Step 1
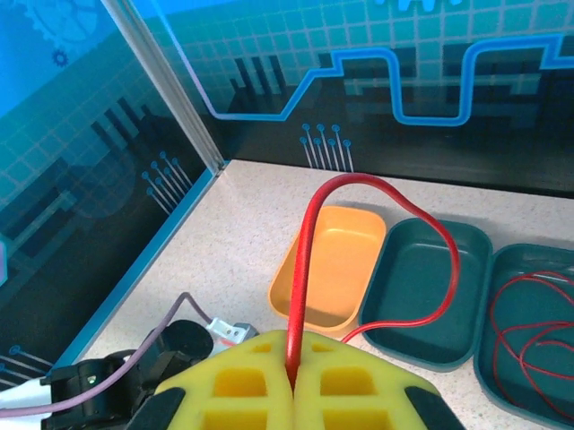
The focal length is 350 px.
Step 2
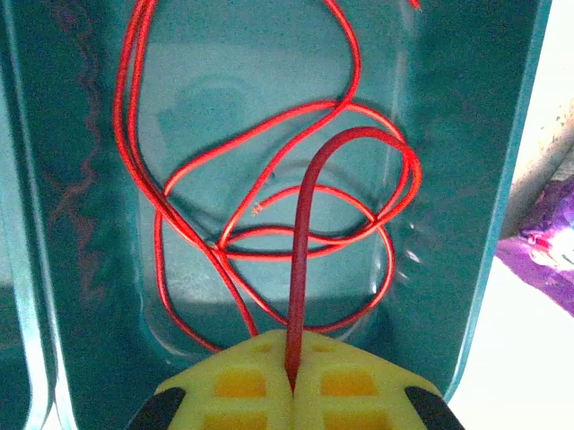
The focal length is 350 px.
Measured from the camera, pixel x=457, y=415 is 263 mm away.
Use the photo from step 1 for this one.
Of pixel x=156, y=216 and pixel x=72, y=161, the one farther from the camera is pixel x=156, y=216.
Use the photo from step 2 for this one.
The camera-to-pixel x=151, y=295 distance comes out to 181 mm.
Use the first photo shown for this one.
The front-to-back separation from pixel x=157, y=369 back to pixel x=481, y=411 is 107 mm.
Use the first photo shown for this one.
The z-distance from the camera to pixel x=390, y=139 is 714 mm.
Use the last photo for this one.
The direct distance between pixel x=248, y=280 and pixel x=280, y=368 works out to 122 mm.
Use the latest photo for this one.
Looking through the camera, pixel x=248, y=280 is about 191 mm away.
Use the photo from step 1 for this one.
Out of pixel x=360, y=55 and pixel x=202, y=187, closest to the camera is pixel x=360, y=55.
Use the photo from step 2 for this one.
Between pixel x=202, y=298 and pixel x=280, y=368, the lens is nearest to pixel x=280, y=368.
